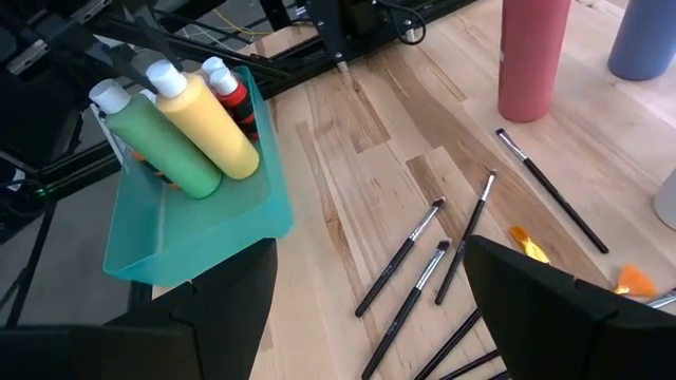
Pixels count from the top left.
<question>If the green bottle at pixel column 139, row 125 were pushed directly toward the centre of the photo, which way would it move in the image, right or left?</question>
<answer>right</answer>
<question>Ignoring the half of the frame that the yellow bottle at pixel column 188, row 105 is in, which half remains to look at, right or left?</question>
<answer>right</answer>
